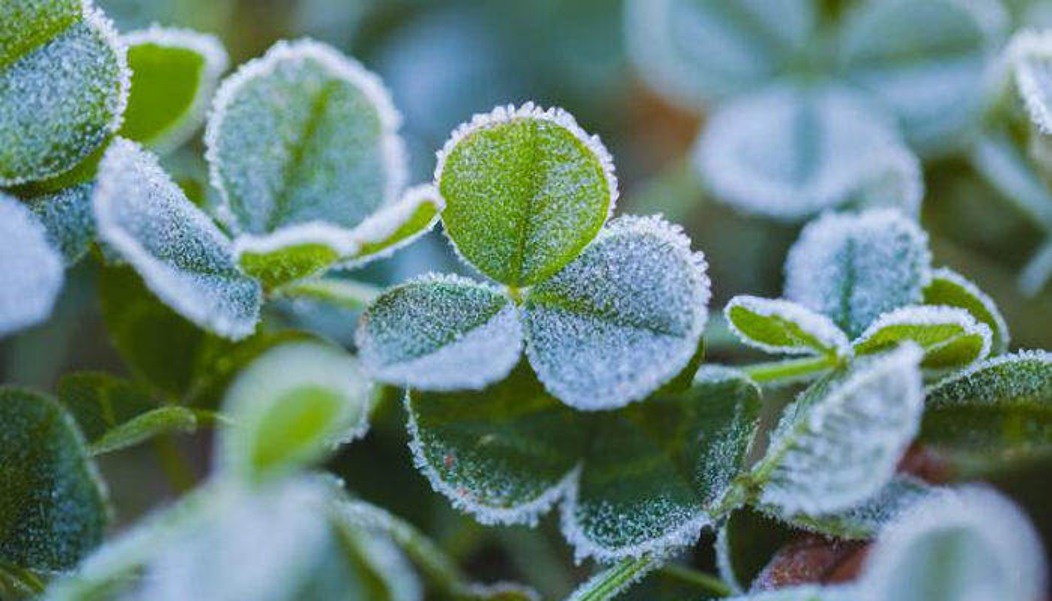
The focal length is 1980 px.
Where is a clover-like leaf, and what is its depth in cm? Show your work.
Pixel: (589, 459)
Edge pixels: (415, 453), (740, 462)
Size in the image = sqrt((740 - 415)^2 + (462 - 453)^2) = 325 px
True size ≈ 1.8 cm
Distance = focal length * true size / size in the image = 1980 * 1.8 / 325 = 11.0 cm
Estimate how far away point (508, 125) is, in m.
0.106
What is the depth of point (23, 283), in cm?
9.4
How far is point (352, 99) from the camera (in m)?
0.117
